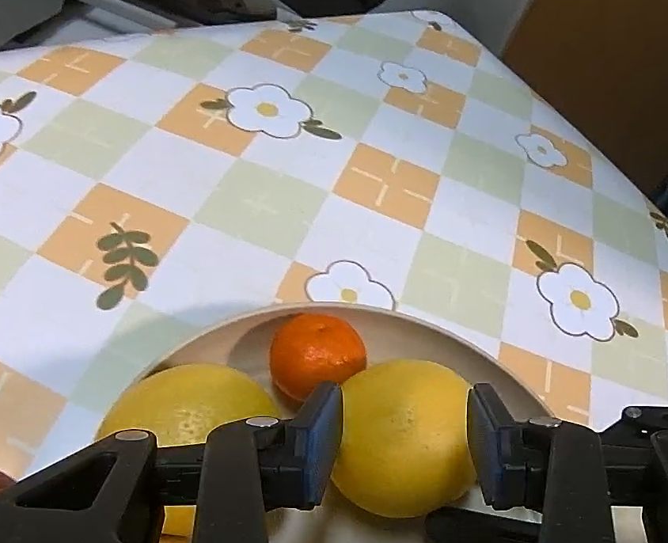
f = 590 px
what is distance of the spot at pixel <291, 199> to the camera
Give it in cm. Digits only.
30.8

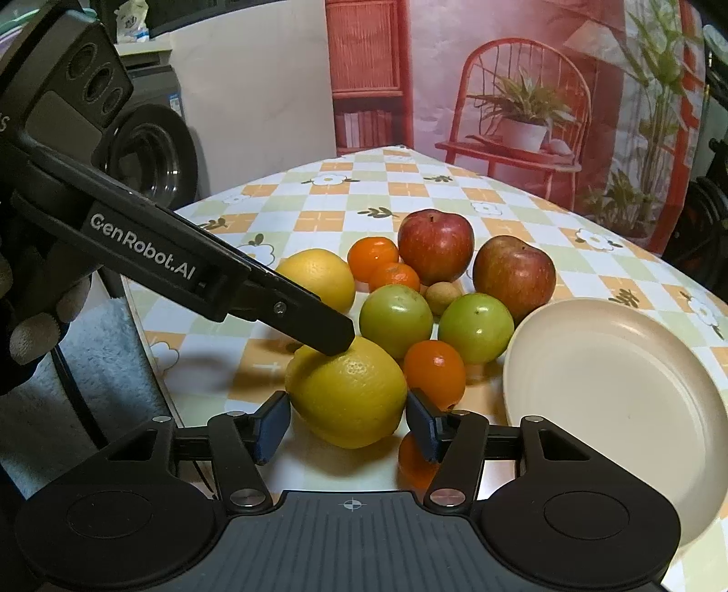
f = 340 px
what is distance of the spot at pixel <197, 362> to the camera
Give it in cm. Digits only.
22.7

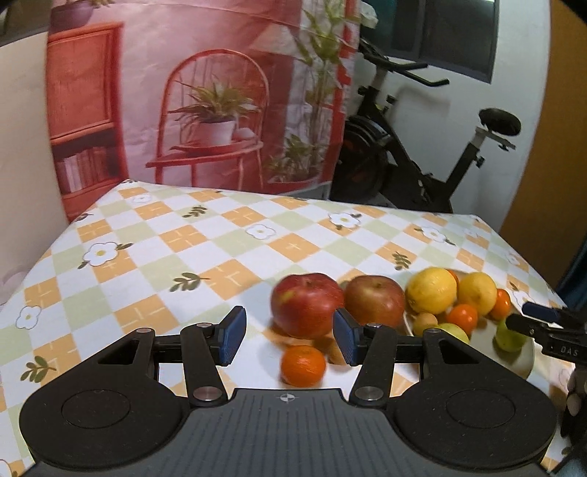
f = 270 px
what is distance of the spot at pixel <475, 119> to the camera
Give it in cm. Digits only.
106.6

